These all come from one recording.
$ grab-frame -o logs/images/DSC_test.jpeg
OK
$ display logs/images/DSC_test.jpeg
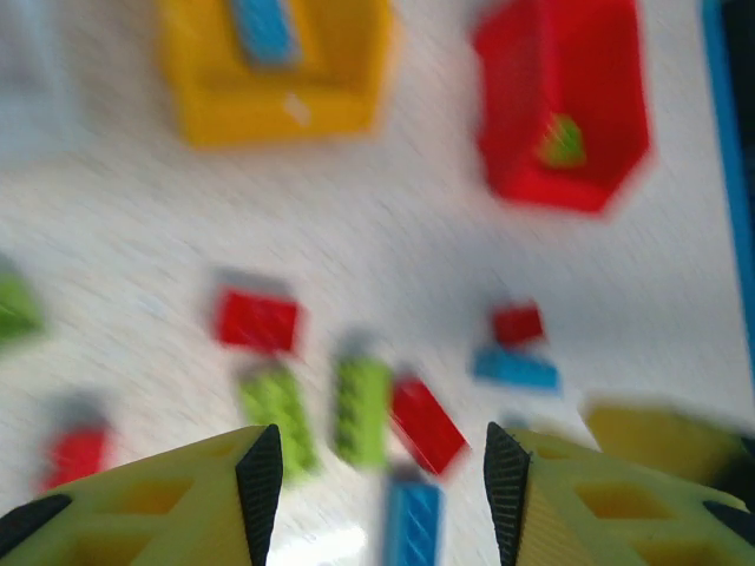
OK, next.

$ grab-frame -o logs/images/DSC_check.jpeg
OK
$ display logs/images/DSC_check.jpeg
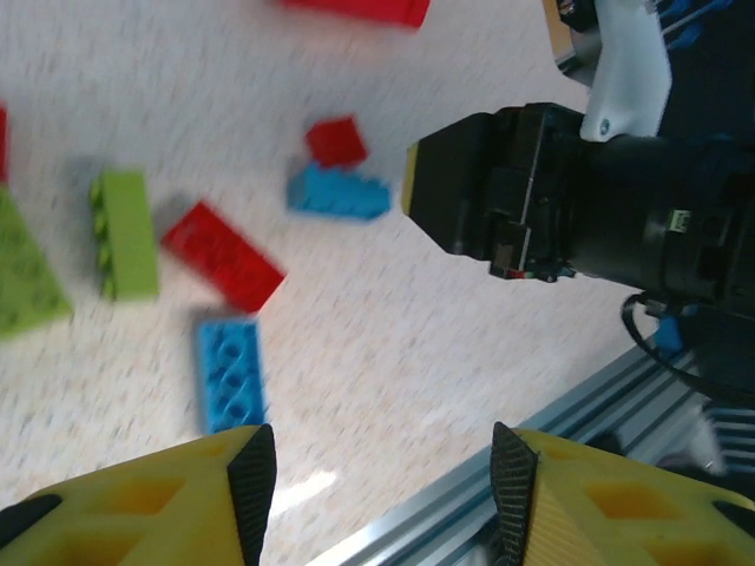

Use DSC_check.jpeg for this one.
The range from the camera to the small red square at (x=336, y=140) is 30.5cm.
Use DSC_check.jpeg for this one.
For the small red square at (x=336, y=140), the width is 3.7cm.
